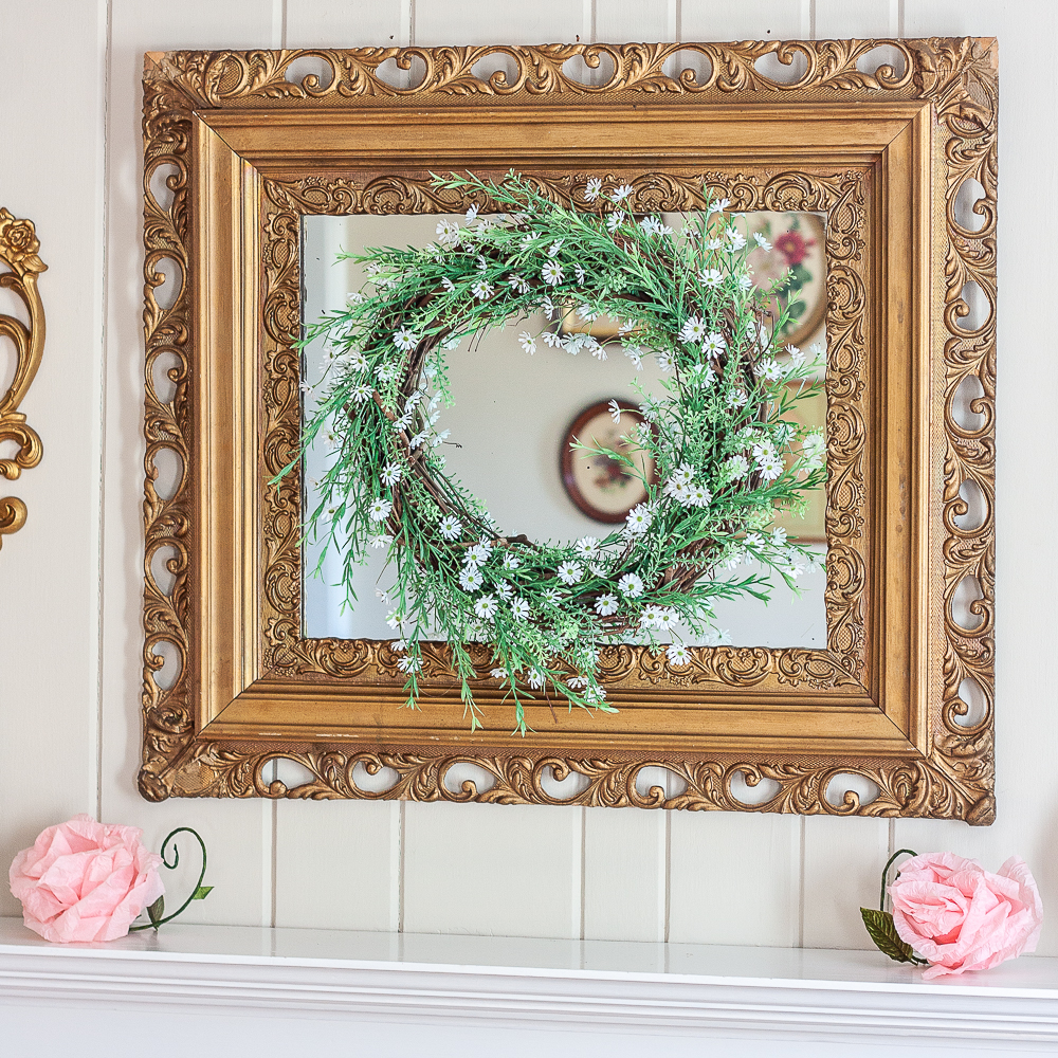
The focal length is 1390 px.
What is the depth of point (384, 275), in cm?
125.5
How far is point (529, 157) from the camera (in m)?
1.251
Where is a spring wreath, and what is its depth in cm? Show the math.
Pixel: (681, 436)
Edge pixels: (398, 648), (728, 203)
Size in pixels = √((728 − 398)² + (648 − 203)²) = 554 px
Real size ≈ 49.3 cm
Depth = focal length × real size ÷ size in pixels = 1390 × 49.3 ÷ 554 = 123.7 cm
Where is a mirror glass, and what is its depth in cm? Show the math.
Pixel: (543, 420)
Edge pixels: (306, 378), (822, 496)
Size in pixels = √((822 − 306)² + (496 − 378)²) = 529 px
Real size ≈ 47.7 cm
Depth = focal length × real size ÷ size in pixels = 1390 × 47.7 ÷ 529 = 125.3 cm
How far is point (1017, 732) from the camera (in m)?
1.242
